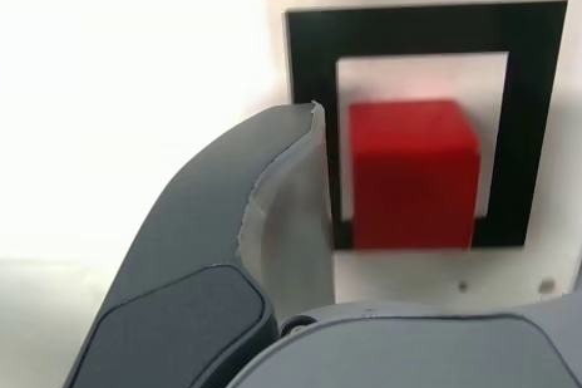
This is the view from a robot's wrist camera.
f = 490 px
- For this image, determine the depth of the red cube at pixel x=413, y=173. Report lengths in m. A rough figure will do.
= 0.16
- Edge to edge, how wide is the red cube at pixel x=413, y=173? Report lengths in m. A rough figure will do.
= 0.04
